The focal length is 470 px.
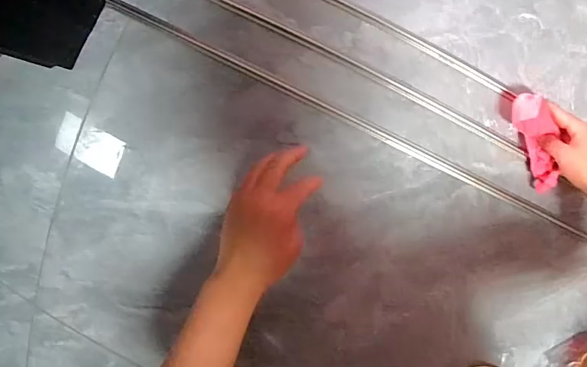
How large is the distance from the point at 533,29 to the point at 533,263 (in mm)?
306

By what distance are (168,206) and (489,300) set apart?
0.42 meters

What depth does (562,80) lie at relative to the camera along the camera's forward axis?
51.2 centimetres

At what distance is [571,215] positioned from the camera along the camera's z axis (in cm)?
52.4

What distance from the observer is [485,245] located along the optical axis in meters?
0.54

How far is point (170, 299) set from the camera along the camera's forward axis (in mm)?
575

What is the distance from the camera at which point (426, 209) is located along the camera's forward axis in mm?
539

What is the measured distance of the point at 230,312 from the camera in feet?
1.25

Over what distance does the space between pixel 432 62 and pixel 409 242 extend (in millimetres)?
215

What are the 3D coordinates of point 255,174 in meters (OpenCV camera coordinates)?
(-0.036, -0.009, 0.438)

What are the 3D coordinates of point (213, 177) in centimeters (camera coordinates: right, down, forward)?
(-9.5, -0.7, 54.3)

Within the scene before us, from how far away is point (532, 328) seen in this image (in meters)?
0.54

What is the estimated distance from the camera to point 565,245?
1.738 ft

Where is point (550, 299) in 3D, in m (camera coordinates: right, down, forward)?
(0.333, 0.159, 0.539)

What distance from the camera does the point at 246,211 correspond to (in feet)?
1.38
